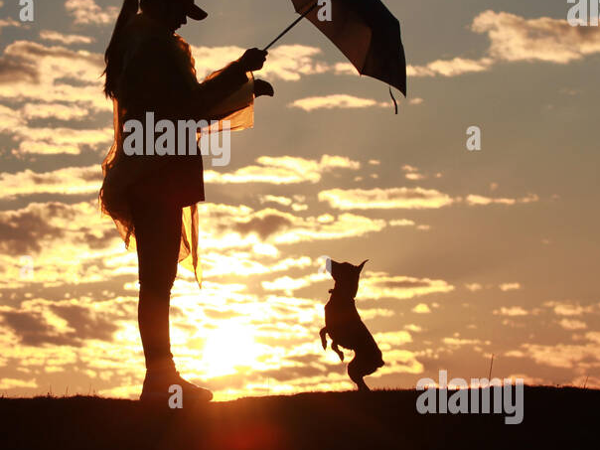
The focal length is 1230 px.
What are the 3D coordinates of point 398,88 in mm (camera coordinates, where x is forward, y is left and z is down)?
(10543, -837, -1161)

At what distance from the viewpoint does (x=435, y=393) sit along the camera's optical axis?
11.3 m

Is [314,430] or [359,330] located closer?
[314,430]

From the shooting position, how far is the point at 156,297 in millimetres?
10455

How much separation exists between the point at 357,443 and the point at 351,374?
2230 millimetres

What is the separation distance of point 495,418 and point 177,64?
4078 mm

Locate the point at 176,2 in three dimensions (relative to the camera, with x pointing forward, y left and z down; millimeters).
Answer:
(10731, 1089, -1968)

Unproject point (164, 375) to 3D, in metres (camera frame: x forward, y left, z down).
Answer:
(10.41, 1.15, 1.29)

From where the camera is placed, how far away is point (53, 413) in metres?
10.6

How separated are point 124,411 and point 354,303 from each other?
9.42 feet

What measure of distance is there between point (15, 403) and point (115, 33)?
347 centimetres

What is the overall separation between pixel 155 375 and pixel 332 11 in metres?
3.44

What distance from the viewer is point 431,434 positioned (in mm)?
10378

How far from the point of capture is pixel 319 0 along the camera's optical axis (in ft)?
34.2

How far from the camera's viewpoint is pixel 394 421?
35.0ft

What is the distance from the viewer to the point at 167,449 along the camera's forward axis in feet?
31.8

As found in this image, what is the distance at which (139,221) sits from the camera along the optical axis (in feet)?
34.6

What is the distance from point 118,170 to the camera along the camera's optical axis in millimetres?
10573

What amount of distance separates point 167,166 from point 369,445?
2.87 metres
